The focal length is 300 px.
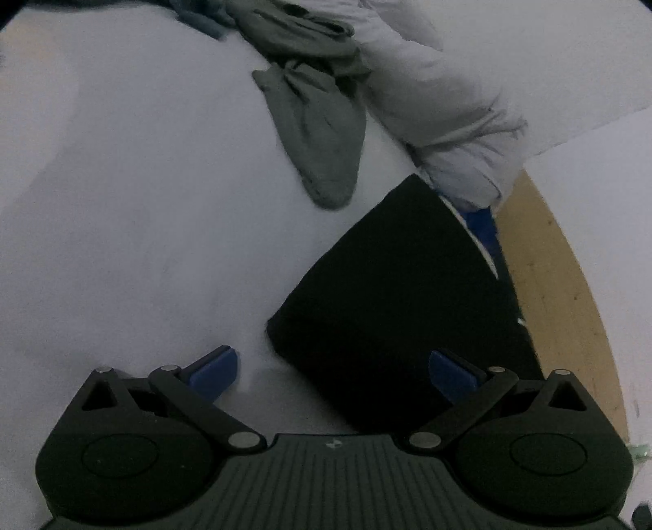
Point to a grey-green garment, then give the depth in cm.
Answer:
[318,135], 24.1 cm

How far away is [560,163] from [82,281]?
1.586m

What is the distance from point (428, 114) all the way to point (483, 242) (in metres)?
0.397

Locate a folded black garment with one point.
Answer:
(399, 294)

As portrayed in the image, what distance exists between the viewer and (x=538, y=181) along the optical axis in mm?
1106

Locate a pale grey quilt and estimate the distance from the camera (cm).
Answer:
(440, 98), 54.3 cm

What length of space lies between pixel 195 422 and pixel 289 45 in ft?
1.117

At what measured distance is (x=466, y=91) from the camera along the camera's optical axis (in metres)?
0.542

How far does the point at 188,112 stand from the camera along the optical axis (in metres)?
0.131

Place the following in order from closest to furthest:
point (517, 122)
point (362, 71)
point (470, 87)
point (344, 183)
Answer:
1. point (344, 183)
2. point (362, 71)
3. point (470, 87)
4. point (517, 122)

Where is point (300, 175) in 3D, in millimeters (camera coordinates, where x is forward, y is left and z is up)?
(214, 24, 73)

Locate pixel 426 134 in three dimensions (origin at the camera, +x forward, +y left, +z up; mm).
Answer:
(667, -226, 347)

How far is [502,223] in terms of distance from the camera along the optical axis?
1.117 m

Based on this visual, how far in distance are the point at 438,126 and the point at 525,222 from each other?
2.206ft

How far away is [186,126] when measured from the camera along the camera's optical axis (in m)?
0.128

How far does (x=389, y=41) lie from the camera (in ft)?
1.348

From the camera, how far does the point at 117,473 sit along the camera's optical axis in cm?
3.7

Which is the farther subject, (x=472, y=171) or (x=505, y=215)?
(x=505, y=215)

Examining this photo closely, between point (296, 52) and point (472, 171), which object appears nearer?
point (296, 52)

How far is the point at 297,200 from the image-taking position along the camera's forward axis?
199mm

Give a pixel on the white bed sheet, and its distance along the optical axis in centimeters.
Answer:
(135, 212), 9.3 centimeters
